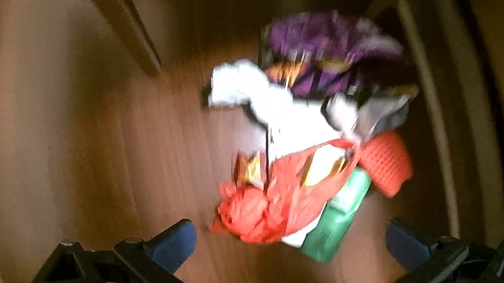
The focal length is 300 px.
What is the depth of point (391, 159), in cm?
43.6
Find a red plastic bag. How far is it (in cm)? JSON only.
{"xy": [260, 216], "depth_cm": 37.8}
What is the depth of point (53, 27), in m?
0.38
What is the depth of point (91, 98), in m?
0.39
